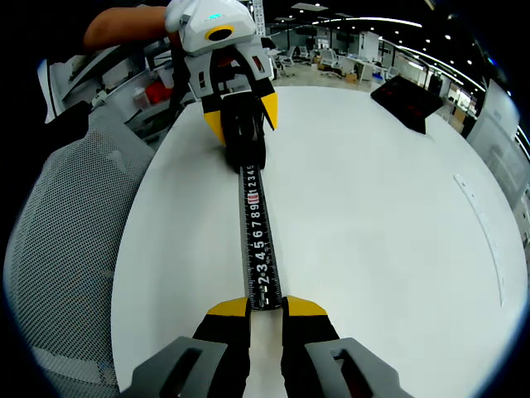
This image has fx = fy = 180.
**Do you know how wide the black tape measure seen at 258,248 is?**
24 millimeters.

